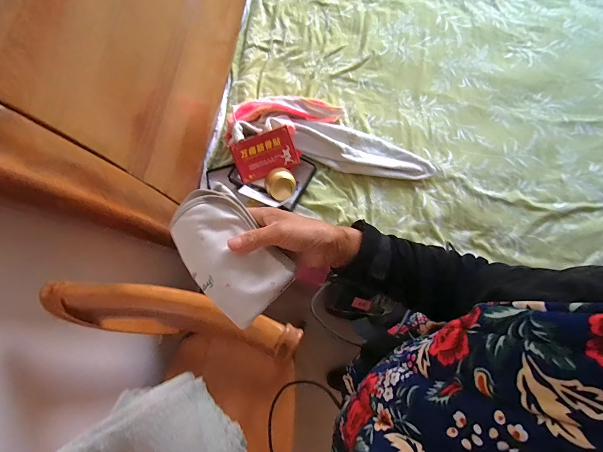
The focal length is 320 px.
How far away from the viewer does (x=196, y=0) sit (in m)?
0.725

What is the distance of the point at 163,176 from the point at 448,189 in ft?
2.334

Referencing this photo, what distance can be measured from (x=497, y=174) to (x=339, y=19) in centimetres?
66.2

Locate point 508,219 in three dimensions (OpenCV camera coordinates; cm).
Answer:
(54.4, -1.7, 84.4)

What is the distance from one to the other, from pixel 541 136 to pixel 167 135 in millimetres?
961

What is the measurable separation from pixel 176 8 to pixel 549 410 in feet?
2.719

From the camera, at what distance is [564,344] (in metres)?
0.164

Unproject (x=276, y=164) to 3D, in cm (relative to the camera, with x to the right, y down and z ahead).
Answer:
(-6.6, -15.8, 82.0)

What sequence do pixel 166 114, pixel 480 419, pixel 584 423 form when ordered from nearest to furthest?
1. pixel 584 423
2. pixel 480 419
3. pixel 166 114

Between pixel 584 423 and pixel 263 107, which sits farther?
pixel 263 107

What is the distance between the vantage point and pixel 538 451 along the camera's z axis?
0.158 metres

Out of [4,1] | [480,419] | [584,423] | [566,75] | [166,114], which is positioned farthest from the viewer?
[566,75]

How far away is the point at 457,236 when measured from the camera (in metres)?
0.854

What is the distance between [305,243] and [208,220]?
0.359 feet

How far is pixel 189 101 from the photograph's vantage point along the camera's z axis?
75.8 centimetres

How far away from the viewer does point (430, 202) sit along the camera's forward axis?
33.89 inches

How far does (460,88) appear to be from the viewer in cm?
92.6

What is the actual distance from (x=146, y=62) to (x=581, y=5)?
4.033ft

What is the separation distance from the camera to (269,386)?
2.975 feet

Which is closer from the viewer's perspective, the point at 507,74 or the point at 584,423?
the point at 584,423

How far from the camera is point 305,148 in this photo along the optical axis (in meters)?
0.876

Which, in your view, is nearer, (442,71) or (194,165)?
(194,165)

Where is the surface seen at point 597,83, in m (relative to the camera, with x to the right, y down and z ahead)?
(0.839, -0.405, 0.910)
